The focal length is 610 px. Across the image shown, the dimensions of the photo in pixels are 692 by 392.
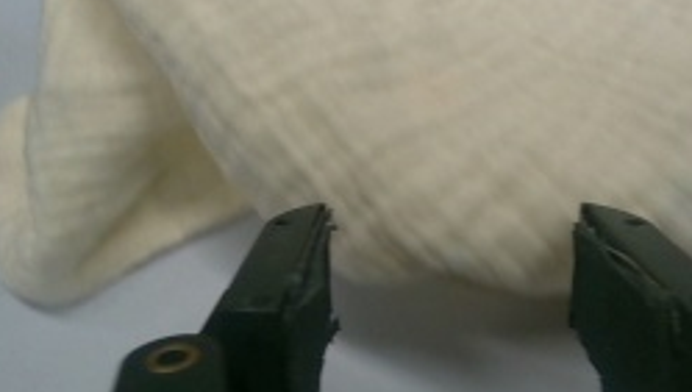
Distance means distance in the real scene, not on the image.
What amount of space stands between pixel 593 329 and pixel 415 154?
0.052 meters

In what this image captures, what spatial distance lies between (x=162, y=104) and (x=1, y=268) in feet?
0.232

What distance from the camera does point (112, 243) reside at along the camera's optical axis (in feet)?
0.590

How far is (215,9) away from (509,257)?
0.098 metres

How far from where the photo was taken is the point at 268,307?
7.1cm

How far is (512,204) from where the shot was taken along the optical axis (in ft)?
0.363

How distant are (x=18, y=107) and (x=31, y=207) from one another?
0.180 feet

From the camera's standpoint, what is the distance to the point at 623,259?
80mm

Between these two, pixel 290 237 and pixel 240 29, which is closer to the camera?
pixel 290 237

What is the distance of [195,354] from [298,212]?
0.038 m

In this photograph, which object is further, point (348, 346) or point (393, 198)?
point (348, 346)

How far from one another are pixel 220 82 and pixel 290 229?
58mm

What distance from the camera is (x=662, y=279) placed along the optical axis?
0.071 metres

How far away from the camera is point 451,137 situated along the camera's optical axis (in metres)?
0.138

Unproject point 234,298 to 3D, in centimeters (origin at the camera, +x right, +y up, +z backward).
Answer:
(-1.3, -1.2, -7.4)

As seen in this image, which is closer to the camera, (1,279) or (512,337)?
(512,337)

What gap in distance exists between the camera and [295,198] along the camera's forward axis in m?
0.128

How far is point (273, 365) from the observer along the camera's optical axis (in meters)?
0.071

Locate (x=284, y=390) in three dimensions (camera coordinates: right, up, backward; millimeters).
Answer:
(-7, -23, -71)

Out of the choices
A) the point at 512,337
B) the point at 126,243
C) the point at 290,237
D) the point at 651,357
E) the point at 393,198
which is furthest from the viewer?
the point at 126,243

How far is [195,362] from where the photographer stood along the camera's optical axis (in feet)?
0.220

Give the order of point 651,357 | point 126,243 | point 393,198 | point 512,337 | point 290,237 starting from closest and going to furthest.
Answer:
point 651,357 < point 290,237 < point 393,198 < point 512,337 < point 126,243

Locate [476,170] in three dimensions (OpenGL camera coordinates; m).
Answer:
(0.027, 0.005, -0.123)
